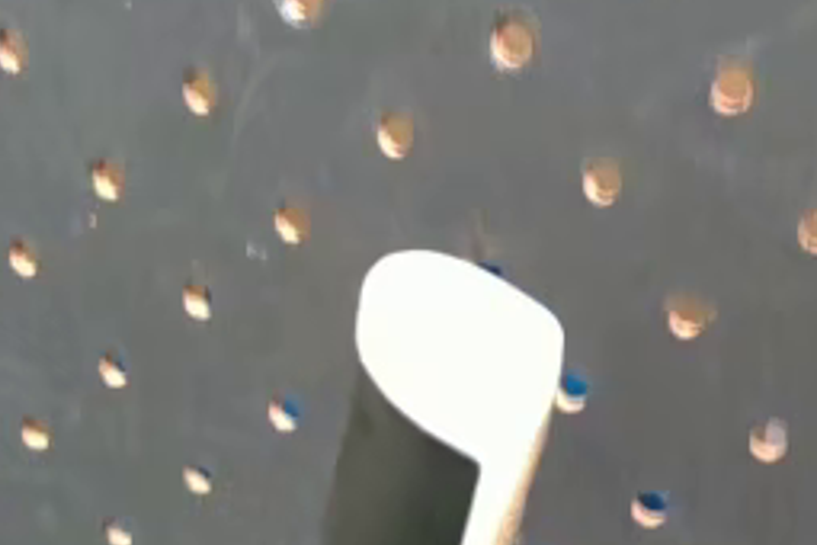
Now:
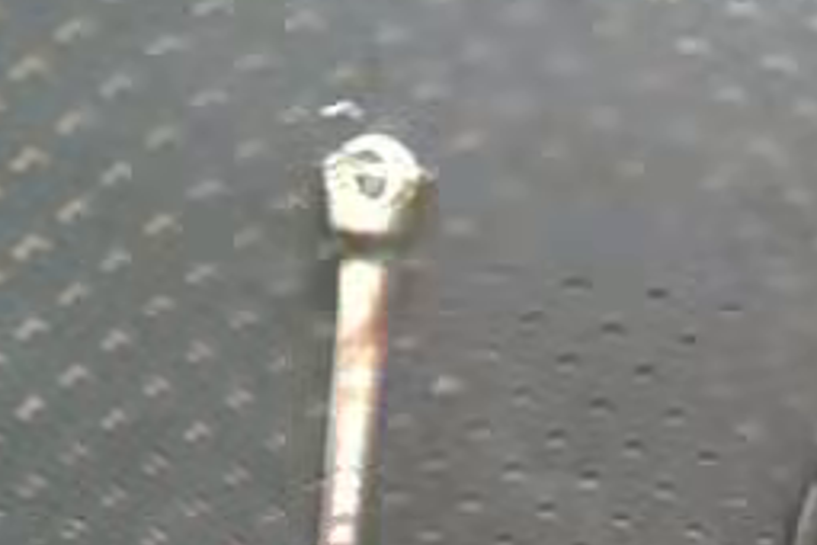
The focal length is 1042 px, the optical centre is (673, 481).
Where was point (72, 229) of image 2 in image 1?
out of view
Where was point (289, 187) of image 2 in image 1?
out of view
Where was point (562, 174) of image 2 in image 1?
[61, 302]
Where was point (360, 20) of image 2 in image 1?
out of view
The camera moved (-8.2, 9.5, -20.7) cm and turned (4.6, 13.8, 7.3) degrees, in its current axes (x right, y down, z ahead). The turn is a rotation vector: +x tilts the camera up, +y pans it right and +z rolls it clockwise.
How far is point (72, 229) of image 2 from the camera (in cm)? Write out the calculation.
Match in image 1: out of view, so can't triangulate
Estimated depth ≈ 31.9 cm
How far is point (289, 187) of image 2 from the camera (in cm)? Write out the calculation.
Match in image 1: out of view, so can't triangulate
Estimated depth ≈ 32.0 cm
